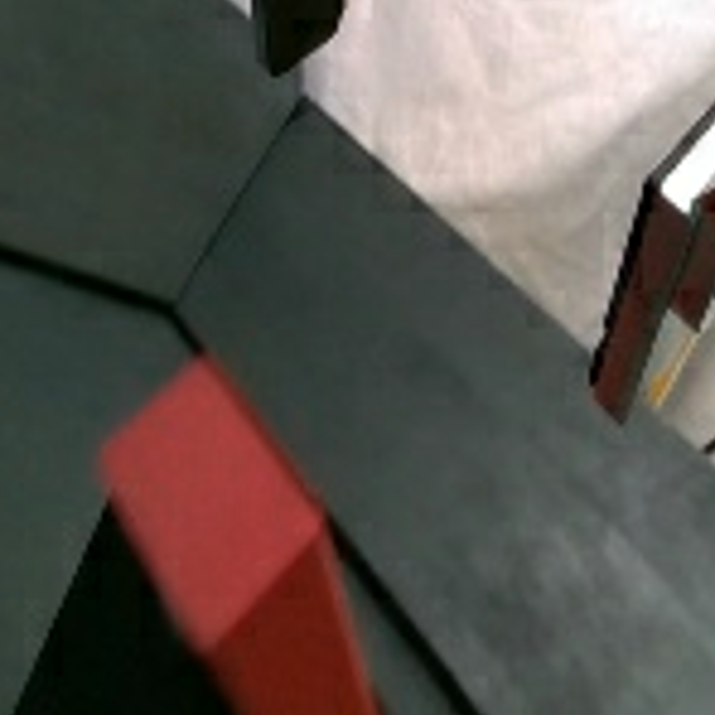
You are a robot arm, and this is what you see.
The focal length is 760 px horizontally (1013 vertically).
Input: Do you think the point at (x=31, y=702) or the point at (x=258, y=108) is closer to the camera?
Output: I'd say the point at (x=31, y=702).
Input: Do you think the point at (x=408, y=45) or the point at (x=108, y=272) is closer to the camera?
Output: I'd say the point at (x=108, y=272).
Input: Do you think the point at (x=683, y=123) or the point at (x=142, y=620) is closer to the camera?
Output: I'd say the point at (x=142, y=620).
Input: What's the 3D distance the point at (x=644, y=55) to the point at (x=142, y=620)? Round it.
Output: The distance is about 55 cm.
Input: Estimate depth: the point at (x=644, y=55). Round it.
Output: Depth: 60 cm.
Input: So how far is the point at (x=31, y=702) from the point at (x=108, y=272)? Round it.
Output: Straight line: 31 cm.
